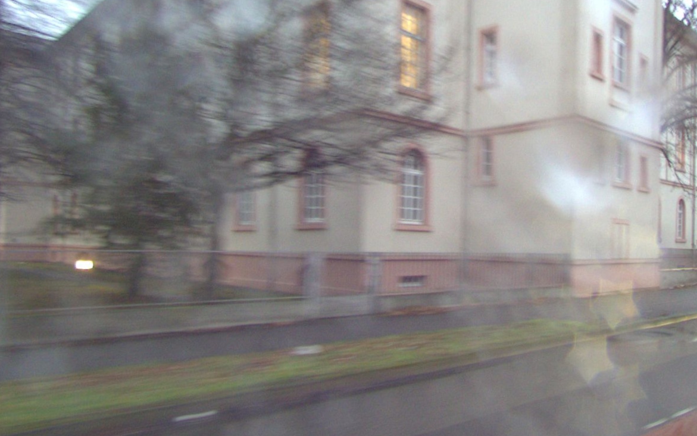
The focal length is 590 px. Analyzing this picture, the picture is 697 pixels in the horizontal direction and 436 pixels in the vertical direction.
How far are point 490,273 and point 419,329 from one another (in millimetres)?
8663

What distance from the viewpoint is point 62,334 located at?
8.26 metres

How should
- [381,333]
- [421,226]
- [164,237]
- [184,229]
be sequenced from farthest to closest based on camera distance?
[421,226] > [164,237] > [184,229] > [381,333]

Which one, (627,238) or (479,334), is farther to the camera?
(627,238)

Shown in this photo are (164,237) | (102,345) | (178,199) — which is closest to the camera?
(102,345)

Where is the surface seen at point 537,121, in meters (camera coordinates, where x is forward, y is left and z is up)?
(16.61, -5.38, 2.64)

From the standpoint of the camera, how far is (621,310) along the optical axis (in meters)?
13.0

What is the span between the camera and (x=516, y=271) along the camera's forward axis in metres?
17.0

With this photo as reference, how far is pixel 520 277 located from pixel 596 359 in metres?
3.02

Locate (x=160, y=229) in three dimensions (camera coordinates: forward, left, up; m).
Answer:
(13.77, 4.28, -0.25)

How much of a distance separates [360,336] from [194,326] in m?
2.62

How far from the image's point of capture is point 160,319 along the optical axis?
9.01 meters

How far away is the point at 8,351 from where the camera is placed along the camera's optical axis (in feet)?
25.2

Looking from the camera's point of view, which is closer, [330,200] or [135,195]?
[135,195]

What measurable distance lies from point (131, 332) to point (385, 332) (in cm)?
381

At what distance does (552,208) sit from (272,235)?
28.1 feet

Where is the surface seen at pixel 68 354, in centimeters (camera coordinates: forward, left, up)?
(742, 344, -163)

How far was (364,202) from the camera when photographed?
15.8 meters

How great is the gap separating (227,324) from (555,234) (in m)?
10.1

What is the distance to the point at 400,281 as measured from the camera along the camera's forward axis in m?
16.5

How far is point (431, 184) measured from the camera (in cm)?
1746

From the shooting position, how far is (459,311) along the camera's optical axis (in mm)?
12132

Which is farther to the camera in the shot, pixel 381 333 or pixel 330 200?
pixel 330 200
